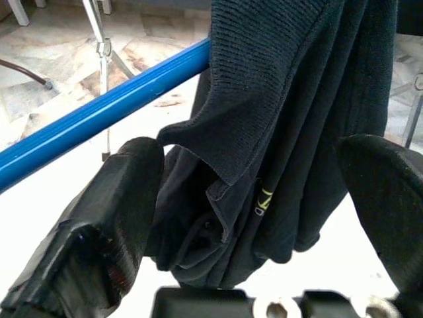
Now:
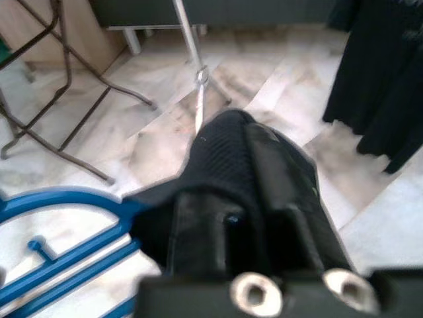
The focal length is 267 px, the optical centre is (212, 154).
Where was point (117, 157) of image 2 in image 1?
[1, 140]
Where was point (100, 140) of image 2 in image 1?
out of view
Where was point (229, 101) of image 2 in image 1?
hidden
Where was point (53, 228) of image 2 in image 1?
out of view
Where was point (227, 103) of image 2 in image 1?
hidden
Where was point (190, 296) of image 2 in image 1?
on the gripper
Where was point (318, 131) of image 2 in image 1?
hidden
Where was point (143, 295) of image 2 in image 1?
on the gripper
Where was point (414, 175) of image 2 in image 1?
hidden
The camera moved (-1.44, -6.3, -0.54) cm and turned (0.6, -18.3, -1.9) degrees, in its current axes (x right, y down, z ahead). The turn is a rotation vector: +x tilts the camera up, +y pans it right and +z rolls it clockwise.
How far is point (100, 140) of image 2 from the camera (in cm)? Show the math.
Match in image 1: out of view, so can't triangulate
Depth by eye ≈ 116.4 cm
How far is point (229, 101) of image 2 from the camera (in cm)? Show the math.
Match in image 1: hidden, so can't triangulate
Depth by eye ≈ 121.2 cm
